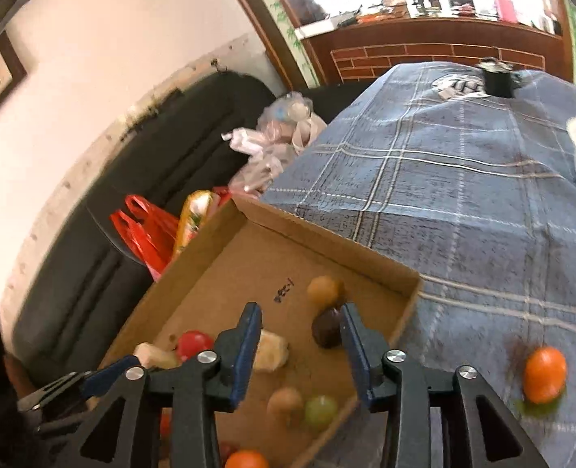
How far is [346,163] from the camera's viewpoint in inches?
11.08

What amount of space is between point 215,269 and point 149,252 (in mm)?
667

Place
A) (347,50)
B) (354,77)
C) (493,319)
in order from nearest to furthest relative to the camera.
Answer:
(493,319) < (347,50) < (354,77)

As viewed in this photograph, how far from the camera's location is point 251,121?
111.2 centimetres

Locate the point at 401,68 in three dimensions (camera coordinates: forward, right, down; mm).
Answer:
(413, 238, -363)

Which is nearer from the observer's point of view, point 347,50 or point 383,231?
point 383,231

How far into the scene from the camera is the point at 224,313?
21.9 cm

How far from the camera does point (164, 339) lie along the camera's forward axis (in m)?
0.228

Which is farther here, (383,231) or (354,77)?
(354,77)

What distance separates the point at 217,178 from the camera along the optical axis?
0.992 m

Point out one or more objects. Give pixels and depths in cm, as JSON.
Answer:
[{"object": "blue checked tablecloth", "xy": [475, 217], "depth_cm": 17.1}, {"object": "tan fruit", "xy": [285, 401], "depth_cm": 13.1}]

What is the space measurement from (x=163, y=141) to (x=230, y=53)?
0.787 metres

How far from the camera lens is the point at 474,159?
0.679 feet

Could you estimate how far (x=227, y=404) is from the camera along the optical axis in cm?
6.3

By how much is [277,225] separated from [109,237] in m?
0.876

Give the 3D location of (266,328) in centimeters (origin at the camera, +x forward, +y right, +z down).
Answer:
(19.3, -1.8, 7.6)

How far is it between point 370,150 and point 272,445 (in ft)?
1.029

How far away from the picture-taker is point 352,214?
0.748ft
